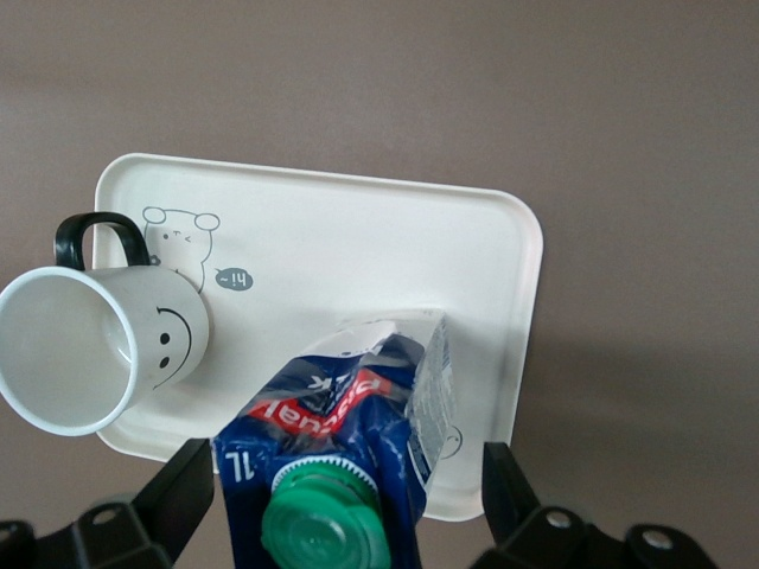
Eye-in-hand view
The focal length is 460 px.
Operator: hey, in this photo is the green cap near x=323, y=522 on the left or right side of the cup?
Robot: Right
Operator: In this wrist-camera image, is the cup farther from the camera than the green cap near x=323, y=522 or closer to it?
Robot: Farther
